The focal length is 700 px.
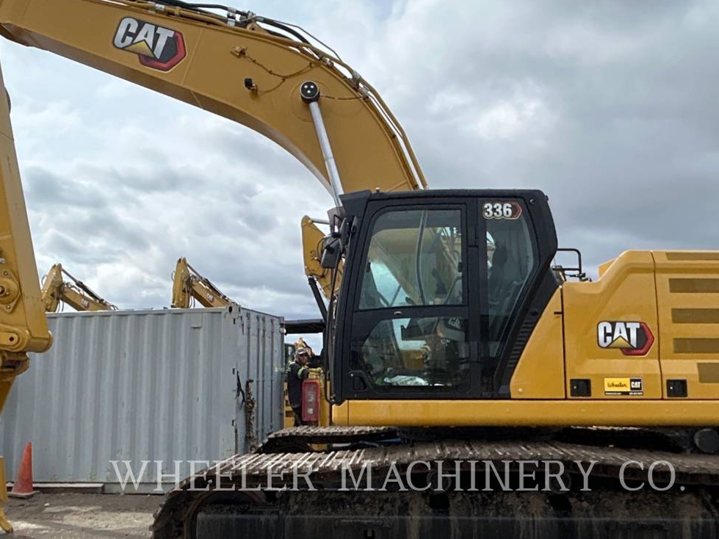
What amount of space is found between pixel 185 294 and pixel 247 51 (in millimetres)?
10317

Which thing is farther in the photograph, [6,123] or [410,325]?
[6,123]

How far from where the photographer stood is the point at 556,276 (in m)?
4.57

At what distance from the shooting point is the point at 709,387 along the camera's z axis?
4321 millimetres

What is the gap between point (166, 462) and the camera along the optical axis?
8.93 m

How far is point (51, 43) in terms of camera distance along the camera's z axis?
616 cm

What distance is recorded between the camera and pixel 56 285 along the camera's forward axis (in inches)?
650

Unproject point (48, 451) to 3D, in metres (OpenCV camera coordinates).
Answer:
(-4.02, 2.36, 9.23)

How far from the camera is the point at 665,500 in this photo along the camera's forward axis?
4411mm

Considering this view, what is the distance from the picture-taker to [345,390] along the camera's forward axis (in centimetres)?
438

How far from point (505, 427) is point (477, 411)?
0.55m

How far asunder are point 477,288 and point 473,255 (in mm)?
209

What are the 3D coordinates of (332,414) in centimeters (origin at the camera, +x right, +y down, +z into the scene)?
(-16, 89, 432)

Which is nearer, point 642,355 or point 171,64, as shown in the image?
point 642,355

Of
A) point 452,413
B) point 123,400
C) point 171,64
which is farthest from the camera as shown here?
point 123,400

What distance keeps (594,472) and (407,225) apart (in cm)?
196

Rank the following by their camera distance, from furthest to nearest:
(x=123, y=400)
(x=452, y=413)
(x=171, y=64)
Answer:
(x=123, y=400) > (x=171, y=64) > (x=452, y=413)

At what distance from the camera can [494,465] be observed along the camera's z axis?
431 cm

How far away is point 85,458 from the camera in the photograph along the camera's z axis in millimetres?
9126

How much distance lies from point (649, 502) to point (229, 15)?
16.3ft

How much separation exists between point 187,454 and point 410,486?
5.19m

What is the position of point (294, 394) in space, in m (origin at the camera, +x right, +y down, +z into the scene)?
(-0.96, 1.84, 10.37)

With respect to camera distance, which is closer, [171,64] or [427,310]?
[427,310]
